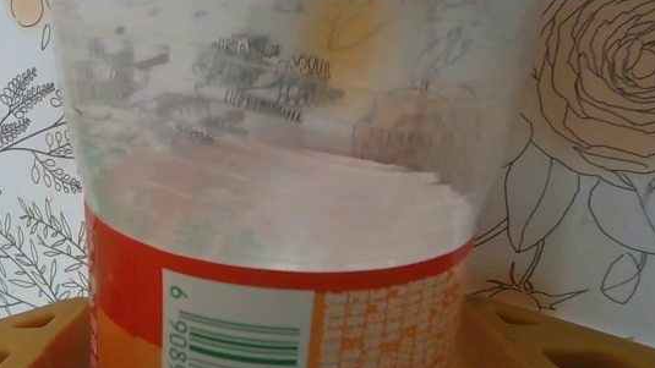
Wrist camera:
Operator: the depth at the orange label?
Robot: It's 62 mm away.
